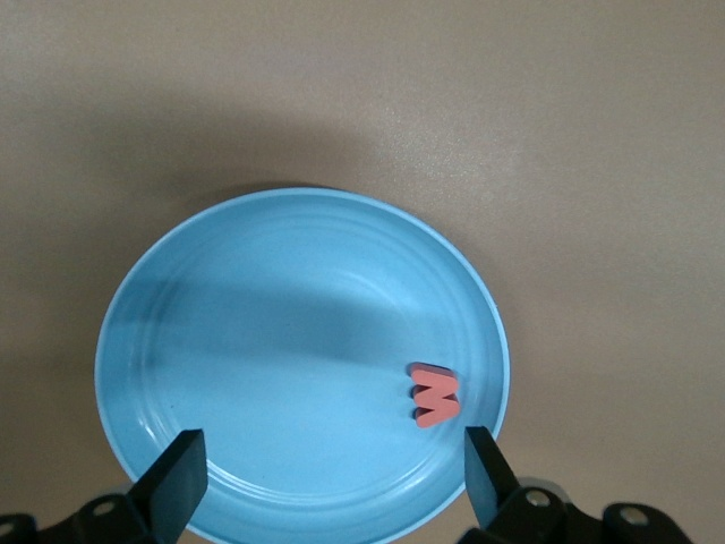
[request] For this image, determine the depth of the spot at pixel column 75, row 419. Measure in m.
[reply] I'd estimate 0.233 m.
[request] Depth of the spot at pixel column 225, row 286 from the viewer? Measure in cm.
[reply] 21.6 cm or so.
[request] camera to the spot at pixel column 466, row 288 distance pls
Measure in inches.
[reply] About 8.4 in from the camera.
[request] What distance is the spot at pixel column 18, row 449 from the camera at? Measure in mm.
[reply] About 235 mm from the camera.
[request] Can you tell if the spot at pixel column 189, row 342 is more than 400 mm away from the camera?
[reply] No.
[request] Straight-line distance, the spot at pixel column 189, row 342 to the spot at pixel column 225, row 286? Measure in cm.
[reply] It's about 3.6 cm.
